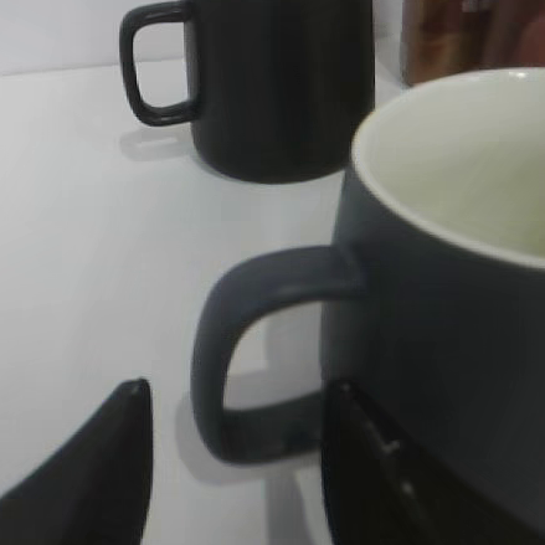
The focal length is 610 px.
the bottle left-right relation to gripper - right
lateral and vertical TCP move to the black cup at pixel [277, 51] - right 0.7 inches, up 2.6 inches
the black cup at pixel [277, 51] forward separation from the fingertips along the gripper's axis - 6.3 inches
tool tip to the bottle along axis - 9.4 inches
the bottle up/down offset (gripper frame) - up 3.1 inches
